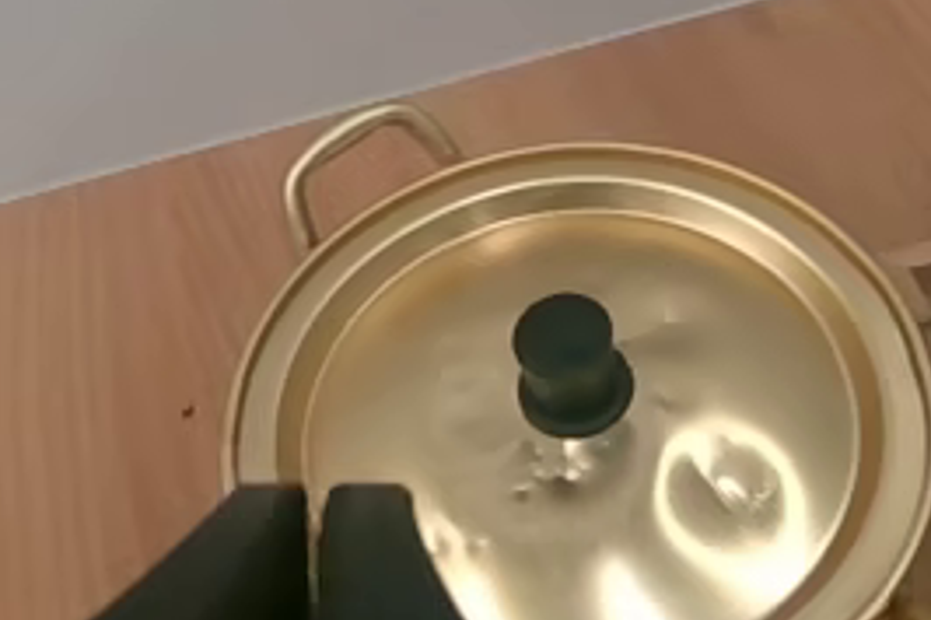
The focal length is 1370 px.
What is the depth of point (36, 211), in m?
0.509
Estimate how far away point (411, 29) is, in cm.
49.6
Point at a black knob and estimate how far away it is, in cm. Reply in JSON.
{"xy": [575, 383], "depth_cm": 30.7}
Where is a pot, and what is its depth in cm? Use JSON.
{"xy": [645, 394], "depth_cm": 32.6}
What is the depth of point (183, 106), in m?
0.498
